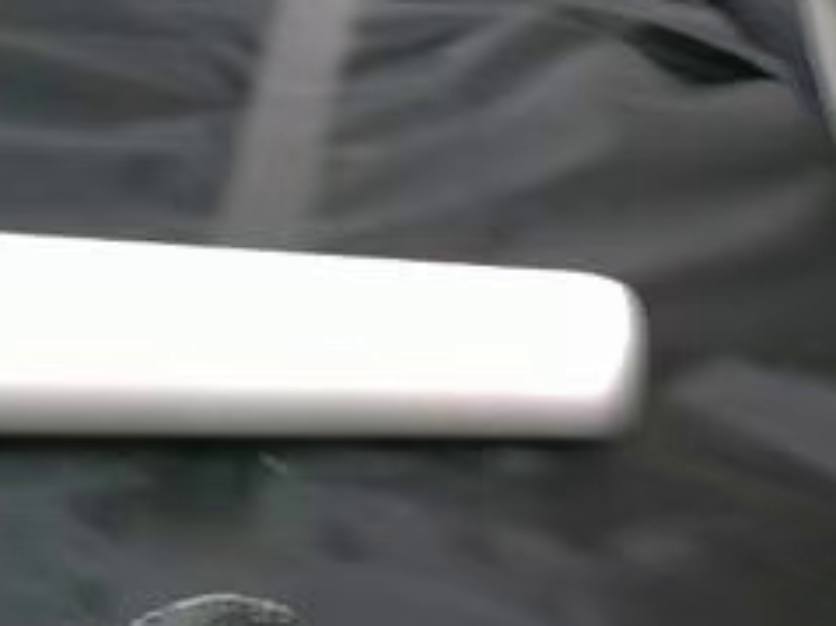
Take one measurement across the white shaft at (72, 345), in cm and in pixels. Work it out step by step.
Actual size ~ 3.1 cm
Endpoints: (71, 431), (74, 239)
Size in the image = sqrt((74 - 71)**2 + (431 - 239)**2) = 192 px
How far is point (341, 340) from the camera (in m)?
0.23
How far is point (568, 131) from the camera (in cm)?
34.0
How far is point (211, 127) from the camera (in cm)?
33.7
